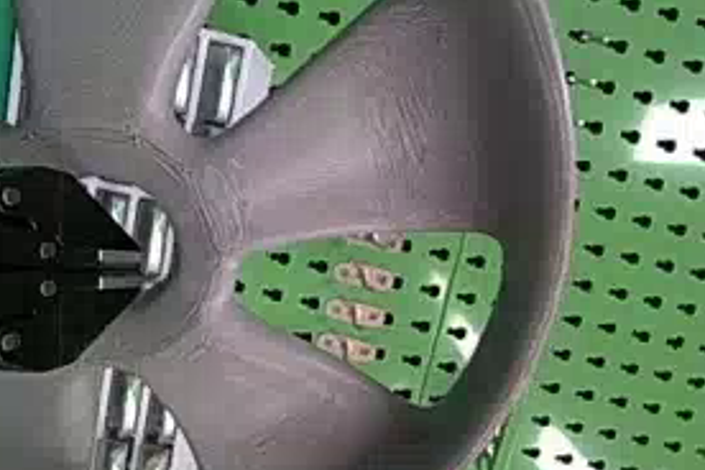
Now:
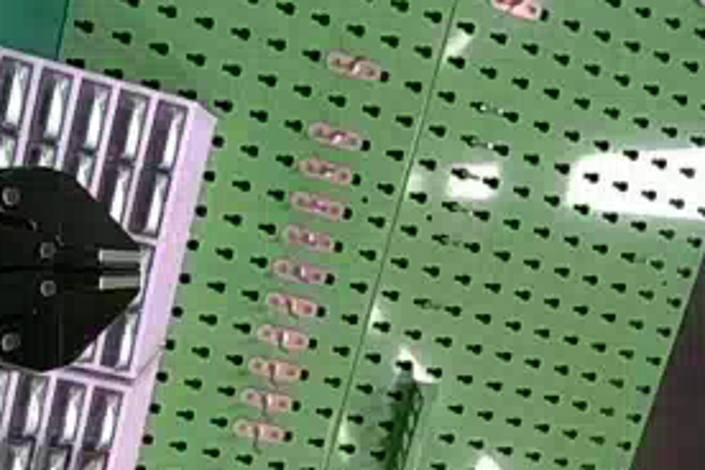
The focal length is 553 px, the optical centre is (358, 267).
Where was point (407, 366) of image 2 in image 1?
hidden
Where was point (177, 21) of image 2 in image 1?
out of view
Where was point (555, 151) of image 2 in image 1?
[672, 86]
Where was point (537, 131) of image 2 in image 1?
[650, 62]
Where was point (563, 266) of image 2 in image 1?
[678, 224]
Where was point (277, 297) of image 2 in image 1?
[347, 268]
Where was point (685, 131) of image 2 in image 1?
out of view
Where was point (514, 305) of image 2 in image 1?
[620, 270]
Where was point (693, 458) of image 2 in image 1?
out of view
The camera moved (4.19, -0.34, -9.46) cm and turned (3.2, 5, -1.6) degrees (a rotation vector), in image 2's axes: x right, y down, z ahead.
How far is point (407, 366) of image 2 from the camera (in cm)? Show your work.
Same point in image 1: hidden, so can't triangulate
Estimated depth ≈ 86.0 cm
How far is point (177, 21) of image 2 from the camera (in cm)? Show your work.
Same point in image 1: out of view, so can't triangulate
Estimated depth ≈ 73.8 cm
